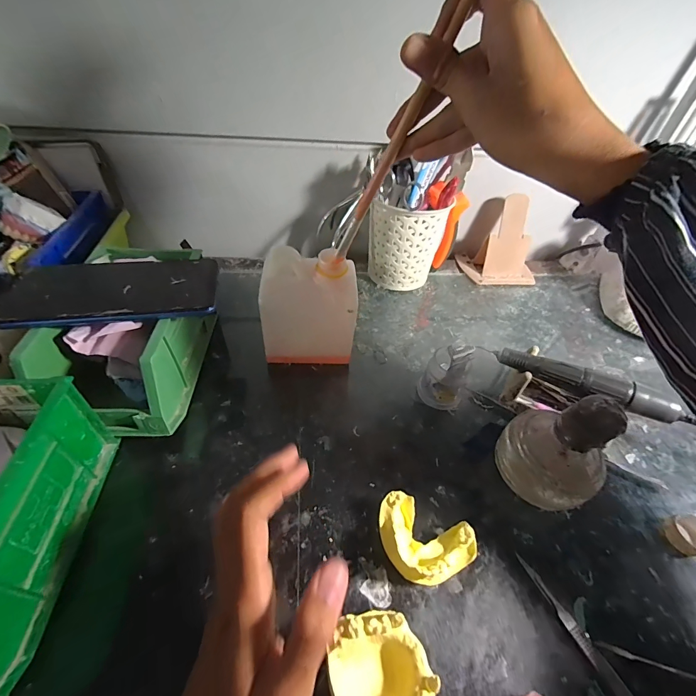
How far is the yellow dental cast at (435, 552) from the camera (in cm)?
25.3
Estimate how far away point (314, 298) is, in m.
0.314
